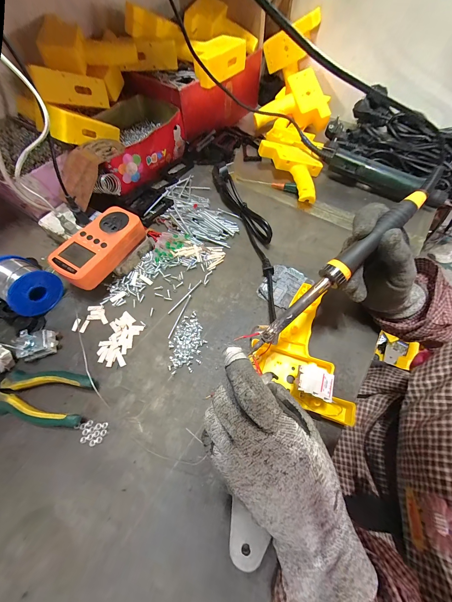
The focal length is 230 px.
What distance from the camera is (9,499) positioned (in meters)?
0.231

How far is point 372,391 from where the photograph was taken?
0.416m

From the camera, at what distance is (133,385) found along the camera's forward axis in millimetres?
283

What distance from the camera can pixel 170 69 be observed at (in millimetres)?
473

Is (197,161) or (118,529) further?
(197,161)

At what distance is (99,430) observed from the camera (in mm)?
257

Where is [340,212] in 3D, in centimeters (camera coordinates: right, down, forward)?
(21.7, -16.8, 42.7)

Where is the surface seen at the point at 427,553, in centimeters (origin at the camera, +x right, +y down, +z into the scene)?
(17.9, 22.5, 20.1)

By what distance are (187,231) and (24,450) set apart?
358mm

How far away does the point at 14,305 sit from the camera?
293 mm

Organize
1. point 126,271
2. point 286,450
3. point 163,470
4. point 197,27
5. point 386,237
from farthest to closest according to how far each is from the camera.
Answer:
1. point 197,27
2. point 126,271
3. point 163,470
4. point 386,237
5. point 286,450

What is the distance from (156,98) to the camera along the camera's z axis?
47.1cm

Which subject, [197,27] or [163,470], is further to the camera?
[197,27]

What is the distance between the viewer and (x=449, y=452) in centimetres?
20.5

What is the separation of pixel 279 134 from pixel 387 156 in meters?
0.240

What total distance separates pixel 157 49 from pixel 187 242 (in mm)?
418

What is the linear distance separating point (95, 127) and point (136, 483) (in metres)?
0.541

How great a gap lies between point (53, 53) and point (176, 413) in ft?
2.001

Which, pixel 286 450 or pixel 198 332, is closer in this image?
pixel 286 450

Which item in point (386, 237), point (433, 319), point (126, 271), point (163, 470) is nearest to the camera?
point (386, 237)

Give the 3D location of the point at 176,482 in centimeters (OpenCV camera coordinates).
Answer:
(-5.2, 18.9, 23.4)

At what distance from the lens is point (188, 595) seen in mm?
198

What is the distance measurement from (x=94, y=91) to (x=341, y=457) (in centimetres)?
76.4
